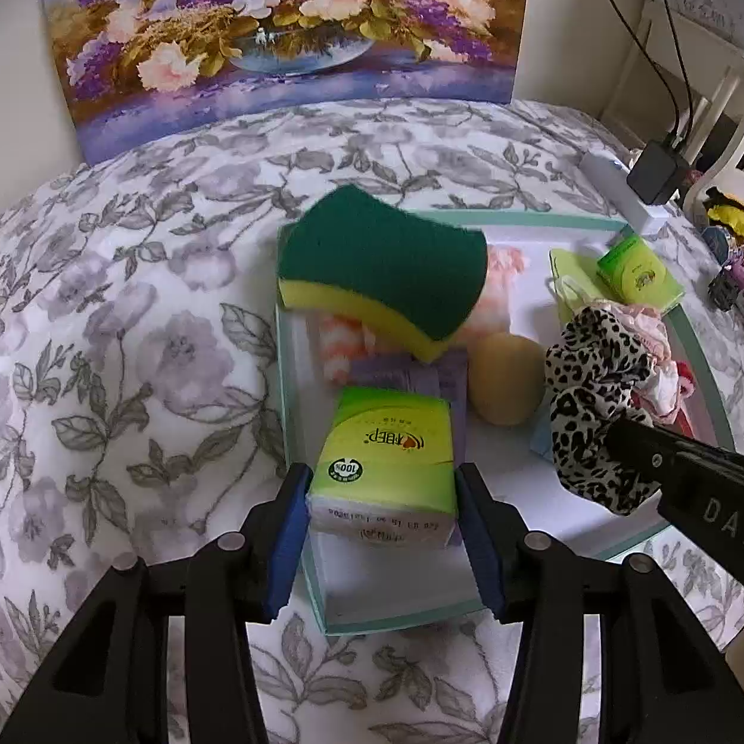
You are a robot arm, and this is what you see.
I need to know whether the green tissue pack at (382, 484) is too wide for fingers that open to 80mm. Is it? Answer in JSON.
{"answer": false}
which direction does the leopard-print scrunchie need to be dragged to reach the green tissue pack, right or left? Answer in JSON.
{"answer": "left"}
The leopard-print scrunchie stays where it is. Does the green tissue pack need to move up or down in the image to get there? Answer in JSON.
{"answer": "up"}
